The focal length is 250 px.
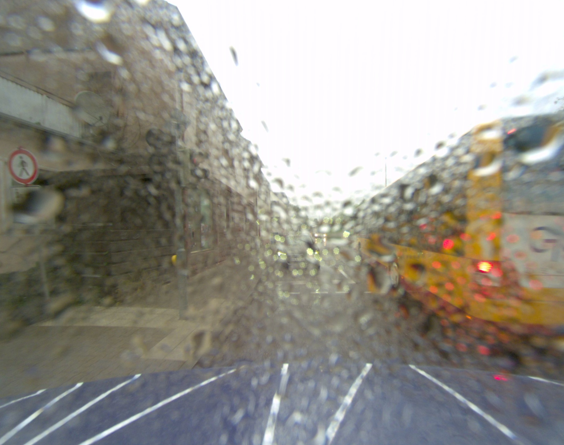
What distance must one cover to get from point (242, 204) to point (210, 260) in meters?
6.22

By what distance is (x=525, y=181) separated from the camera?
2156 mm

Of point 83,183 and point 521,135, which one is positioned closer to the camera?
point 521,135

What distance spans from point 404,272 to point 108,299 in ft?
20.3

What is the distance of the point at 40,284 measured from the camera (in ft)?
17.3

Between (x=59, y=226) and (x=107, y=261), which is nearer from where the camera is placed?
(x=107, y=261)

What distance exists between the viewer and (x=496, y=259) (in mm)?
2338

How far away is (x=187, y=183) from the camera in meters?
4.16

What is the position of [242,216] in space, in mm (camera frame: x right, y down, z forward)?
(-2417, -331, 15151)

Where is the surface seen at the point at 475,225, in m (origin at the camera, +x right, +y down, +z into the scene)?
(1.99, 0.04, 2.51)

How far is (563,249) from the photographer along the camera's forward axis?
6.77 ft

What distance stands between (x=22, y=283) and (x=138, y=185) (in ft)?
11.1

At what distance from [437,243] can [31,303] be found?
7769 mm

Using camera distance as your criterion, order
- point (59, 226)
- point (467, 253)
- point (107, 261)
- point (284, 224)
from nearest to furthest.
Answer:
point (467, 253), point (107, 261), point (59, 226), point (284, 224)

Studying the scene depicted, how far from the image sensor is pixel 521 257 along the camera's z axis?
2.20 m

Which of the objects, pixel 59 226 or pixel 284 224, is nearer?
pixel 59 226

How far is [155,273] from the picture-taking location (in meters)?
6.34

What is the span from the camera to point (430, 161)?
3859mm

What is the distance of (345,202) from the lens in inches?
2032

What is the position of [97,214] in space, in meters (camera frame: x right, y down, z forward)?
(-5.01, -0.18, 6.82)

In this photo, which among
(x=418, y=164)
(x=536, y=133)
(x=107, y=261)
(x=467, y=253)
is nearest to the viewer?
(x=536, y=133)

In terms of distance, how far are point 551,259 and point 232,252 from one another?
11555 mm

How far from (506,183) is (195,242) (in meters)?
8.55
